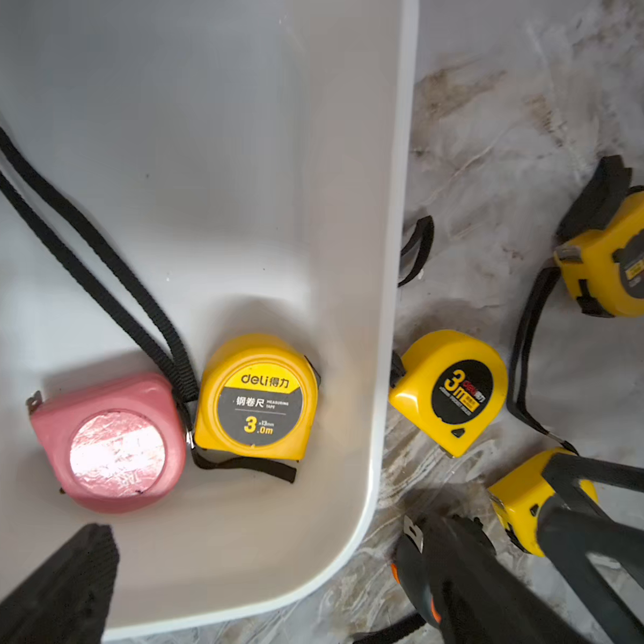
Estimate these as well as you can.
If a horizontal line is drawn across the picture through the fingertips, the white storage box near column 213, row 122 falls above it.
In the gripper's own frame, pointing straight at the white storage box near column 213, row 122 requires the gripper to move up.
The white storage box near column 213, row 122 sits 16 cm from the gripper's fingertips.
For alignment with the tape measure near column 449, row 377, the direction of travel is right.
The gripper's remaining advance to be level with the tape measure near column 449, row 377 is 10 cm.
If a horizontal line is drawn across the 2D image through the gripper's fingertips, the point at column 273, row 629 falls below it.
